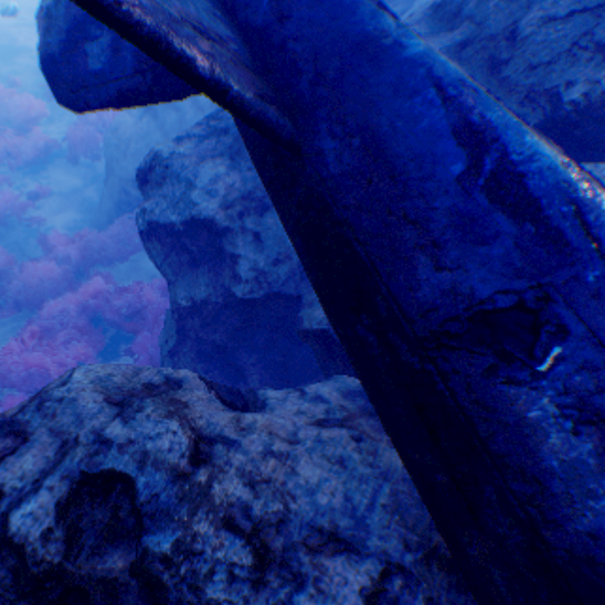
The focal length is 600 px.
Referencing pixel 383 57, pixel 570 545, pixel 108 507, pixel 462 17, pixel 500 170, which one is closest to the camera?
pixel 570 545

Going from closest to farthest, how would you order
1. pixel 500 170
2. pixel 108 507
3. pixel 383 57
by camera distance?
pixel 108 507 → pixel 500 170 → pixel 383 57

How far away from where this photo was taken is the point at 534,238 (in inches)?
104

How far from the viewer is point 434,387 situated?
8.87 ft

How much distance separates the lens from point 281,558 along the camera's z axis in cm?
264

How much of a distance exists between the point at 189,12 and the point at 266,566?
2.59 metres

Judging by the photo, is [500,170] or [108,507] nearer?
[108,507]

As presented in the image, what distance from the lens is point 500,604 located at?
8.42ft

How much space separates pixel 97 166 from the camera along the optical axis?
14026 mm

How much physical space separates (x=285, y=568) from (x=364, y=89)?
7.41 ft

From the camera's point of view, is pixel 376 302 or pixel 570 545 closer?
pixel 570 545

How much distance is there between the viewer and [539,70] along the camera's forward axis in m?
5.47

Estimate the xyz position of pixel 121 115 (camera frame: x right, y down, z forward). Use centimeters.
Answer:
(-353, -357, 1154)

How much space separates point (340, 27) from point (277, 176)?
30.2 inches

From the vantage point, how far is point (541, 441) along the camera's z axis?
8.06 ft

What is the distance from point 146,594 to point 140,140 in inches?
398

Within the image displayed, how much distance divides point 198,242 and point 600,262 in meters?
4.05

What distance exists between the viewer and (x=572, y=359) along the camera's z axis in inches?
97.7

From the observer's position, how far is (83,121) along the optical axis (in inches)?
591

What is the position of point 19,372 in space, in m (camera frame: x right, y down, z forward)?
(-4.21, 1.03, 8.33)

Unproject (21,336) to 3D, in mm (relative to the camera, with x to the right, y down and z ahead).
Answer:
(-4550, 541, 9109)

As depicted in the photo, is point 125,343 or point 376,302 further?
point 125,343

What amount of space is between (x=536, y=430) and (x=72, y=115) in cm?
1718
